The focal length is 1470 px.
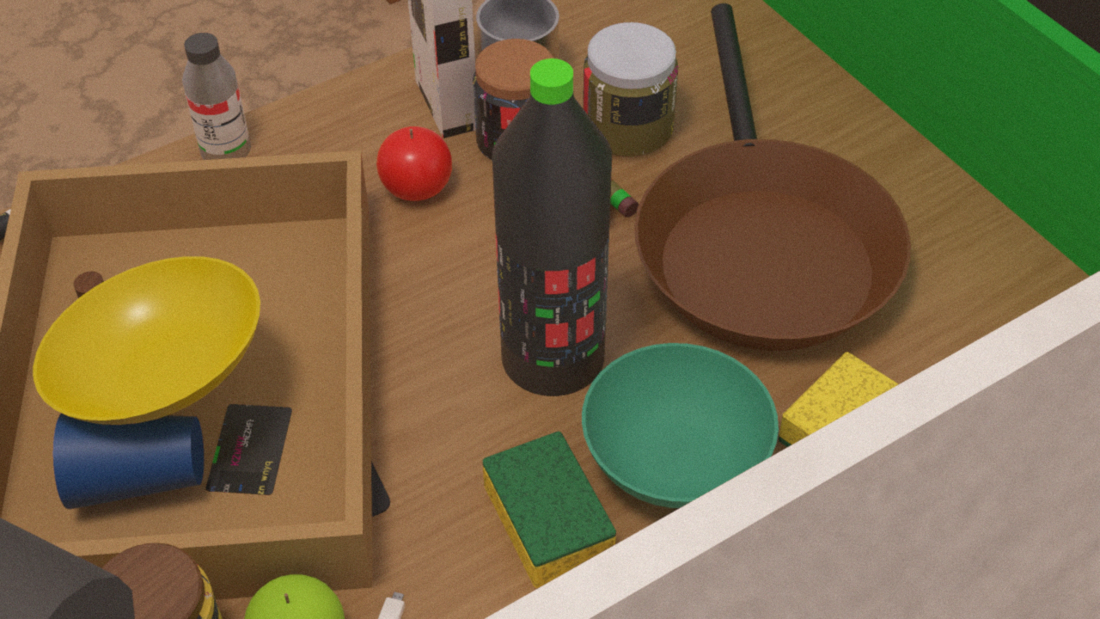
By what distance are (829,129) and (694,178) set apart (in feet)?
0.560

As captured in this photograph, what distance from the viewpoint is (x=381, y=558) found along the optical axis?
112.6 centimetres

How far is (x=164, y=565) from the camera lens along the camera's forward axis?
1.013 meters

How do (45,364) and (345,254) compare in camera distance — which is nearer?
(45,364)

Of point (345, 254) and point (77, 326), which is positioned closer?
point (77, 326)

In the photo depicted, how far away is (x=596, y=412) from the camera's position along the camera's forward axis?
1175 millimetres

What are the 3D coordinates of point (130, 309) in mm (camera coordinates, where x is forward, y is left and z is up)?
(1208, 344, 0)

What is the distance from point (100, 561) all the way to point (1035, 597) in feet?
2.077

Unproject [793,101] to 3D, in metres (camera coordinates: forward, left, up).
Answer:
(1.464, -0.242, 0.206)

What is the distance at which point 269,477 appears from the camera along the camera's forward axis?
1.170 meters

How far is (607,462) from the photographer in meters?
1.155

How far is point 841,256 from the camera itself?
132.2cm

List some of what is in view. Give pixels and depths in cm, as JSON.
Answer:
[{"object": "jar", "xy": [632, 87], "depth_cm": 134.5}, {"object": "bowl", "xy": [677, 422], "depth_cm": 120.3}]

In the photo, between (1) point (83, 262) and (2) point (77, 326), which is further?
(1) point (83, 262)

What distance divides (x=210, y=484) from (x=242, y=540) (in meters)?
0.129

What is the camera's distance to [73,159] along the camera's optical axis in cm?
245.9

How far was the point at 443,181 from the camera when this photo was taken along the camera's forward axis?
1350 millimetres

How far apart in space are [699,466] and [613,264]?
0.231 meters
